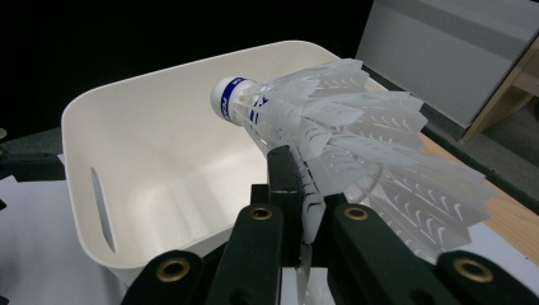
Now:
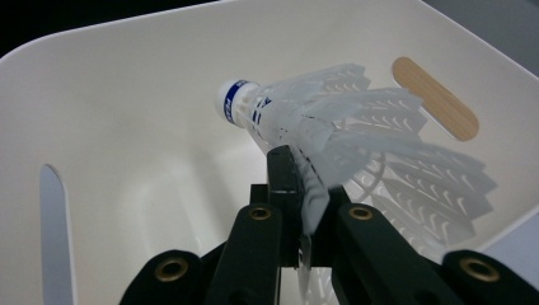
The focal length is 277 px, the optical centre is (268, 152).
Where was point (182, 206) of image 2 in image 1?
[178, 205]
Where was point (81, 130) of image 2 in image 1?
[108, 148]
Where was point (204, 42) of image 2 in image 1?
[188, 85]
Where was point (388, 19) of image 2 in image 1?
[311, 62]
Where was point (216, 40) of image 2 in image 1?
[197, 83]
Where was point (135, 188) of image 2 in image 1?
[142, 194]
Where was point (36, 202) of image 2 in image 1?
[91, 185]
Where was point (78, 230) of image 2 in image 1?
[110, 210]
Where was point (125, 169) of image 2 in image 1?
[134, 179]
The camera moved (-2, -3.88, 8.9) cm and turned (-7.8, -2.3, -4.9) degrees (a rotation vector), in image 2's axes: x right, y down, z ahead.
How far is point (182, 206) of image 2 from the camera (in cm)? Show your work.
Same point in image 1: (178, 205)
Lens distortion: small
Corrected for the turn = (178, 205) rotated by (7.8, 2.3, 4.9) degrees = (189, 159)
Disparity in y = 159 - 206 = -47 px
Pixels from centre = 159 - 152 = 7 px
Depth = (focal length * move down - pixels from centre * move ahead) / disparity = (277 * (-3.88) - 7 * 8.9) / (-47) = (-1074.76 - 62.3) / (-47) = -1137.06 / (-47) = 24.2 cm
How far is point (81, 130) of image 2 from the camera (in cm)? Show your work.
Same point in image 1: (108, 148)
Lens distortion: small
Corrected for the turn = (108, 148) rotated by (7.8, 2.3, 4.9) degrees = (123, 97)
Disparity in x = 123 - 81 = 42 px
Pixels from centre = 123 - 268 = -145 px
Depth = (focal length * move right - pixels from centre * move ahead) / disparity = (277 * (-2) - (-145) * 8.9) / 42 = (-554 - (-1290.5)) / 42 = 736.5 / 42 = 17.5 cm
